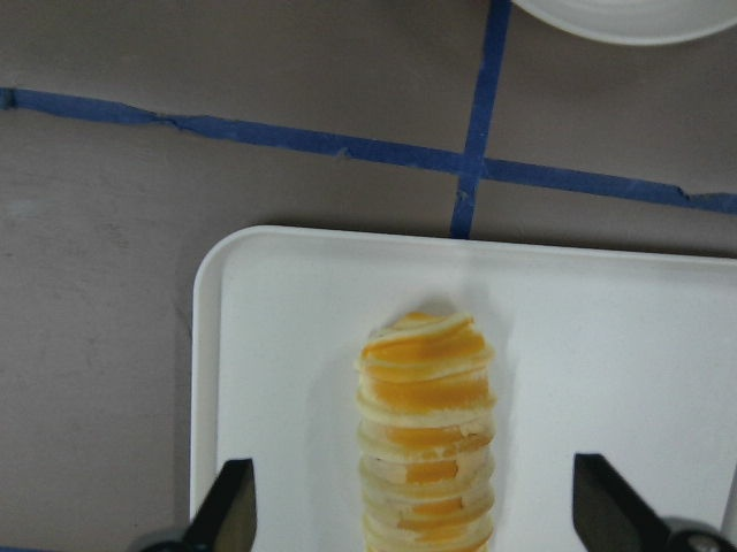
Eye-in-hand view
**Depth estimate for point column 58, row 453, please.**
About 276 millimeters.

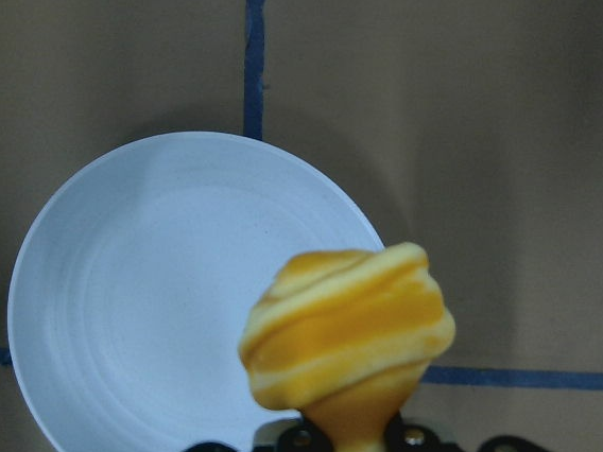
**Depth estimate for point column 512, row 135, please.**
About 252 millimeters.

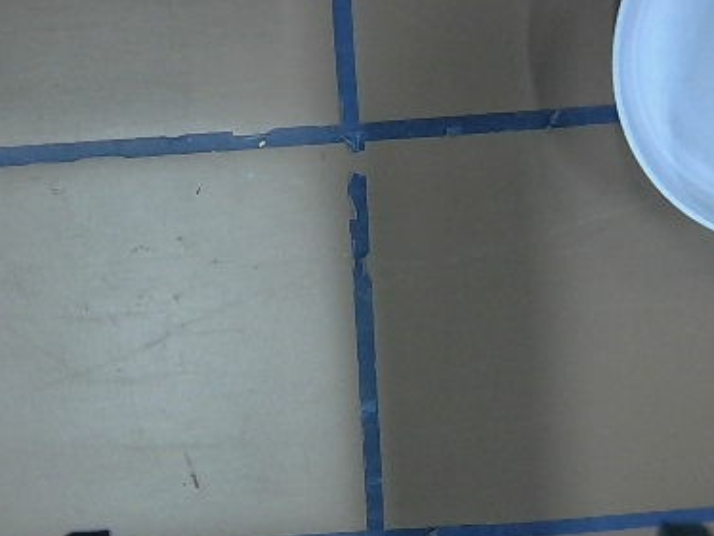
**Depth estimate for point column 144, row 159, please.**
About 458 millimeters.

